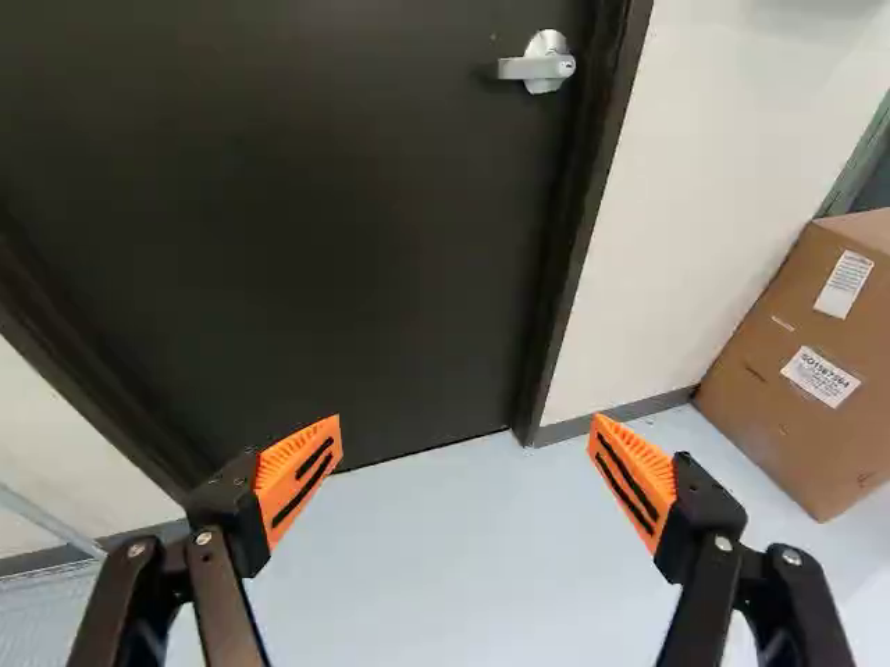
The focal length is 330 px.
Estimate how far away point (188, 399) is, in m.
0.731
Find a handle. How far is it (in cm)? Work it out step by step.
Position in the image: (540, 64)
Edge pixels: (525, 49), (556, 91)
Span in pixels = sqrt((556 - 525)^2 + (91 - 49)^2) = 52 px
Actual span ≈ 7.9 cm
Distance from the camera = focal length * actual span / span in pixels = 330 * 7.9 / 52 = 50.1 cm
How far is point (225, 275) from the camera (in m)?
0.596
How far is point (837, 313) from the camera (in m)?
0.793
